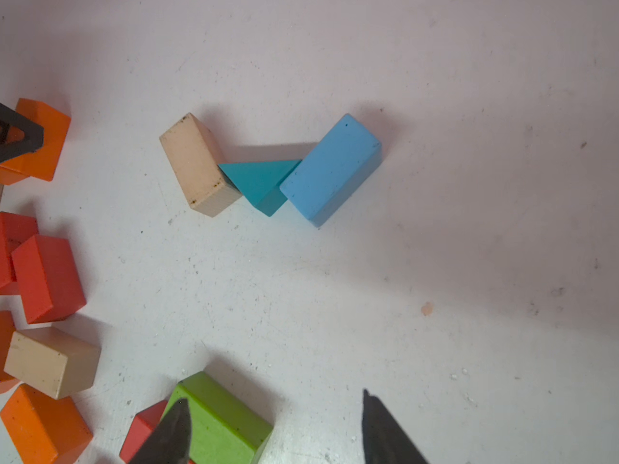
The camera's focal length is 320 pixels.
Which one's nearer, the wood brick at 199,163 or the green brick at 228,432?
That would be the green brick.
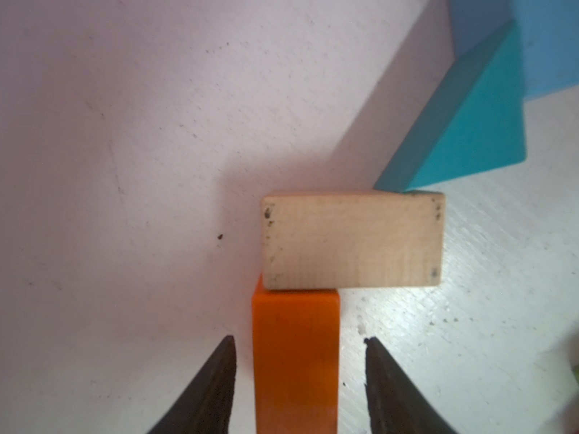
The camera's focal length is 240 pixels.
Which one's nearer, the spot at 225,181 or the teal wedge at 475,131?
That would be the teal wedge at 475,131.
